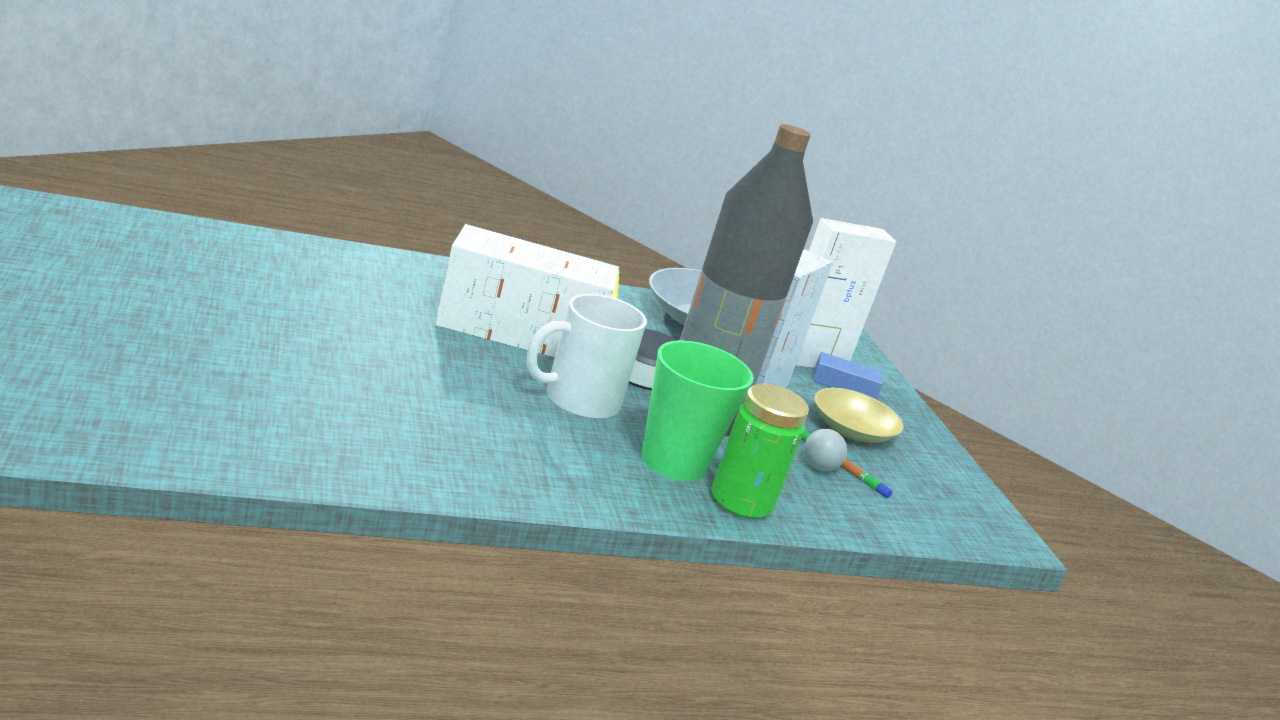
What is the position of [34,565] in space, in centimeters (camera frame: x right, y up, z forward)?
(-99.8, -33.9, 192.0)

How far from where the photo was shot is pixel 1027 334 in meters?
3.359

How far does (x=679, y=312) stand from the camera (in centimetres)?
136.1

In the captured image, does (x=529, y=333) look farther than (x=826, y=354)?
No

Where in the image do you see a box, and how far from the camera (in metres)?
(845, 287), 1.358 metres

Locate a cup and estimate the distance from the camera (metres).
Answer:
(691, 407), 1.038 metres

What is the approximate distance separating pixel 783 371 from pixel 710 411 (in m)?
0.276

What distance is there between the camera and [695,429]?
1.050 metres

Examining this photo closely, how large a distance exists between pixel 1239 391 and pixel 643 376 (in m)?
2.416

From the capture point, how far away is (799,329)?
4.186 feet

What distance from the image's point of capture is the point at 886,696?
7.267ft

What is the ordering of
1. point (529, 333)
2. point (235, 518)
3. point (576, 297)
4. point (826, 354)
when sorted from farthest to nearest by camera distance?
point (826, 354)
point (529, 333)
point (576, 297)
point (235, 518)

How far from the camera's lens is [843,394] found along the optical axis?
4.296ft

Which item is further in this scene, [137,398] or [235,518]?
[137,398]

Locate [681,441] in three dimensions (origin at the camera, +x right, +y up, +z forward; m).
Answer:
(0.038, -0.074, 1.058)

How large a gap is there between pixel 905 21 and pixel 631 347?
2583 mm

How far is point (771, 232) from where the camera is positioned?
1082 mm

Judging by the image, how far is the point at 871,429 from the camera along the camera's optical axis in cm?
128.3

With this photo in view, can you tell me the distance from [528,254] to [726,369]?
0.866ft
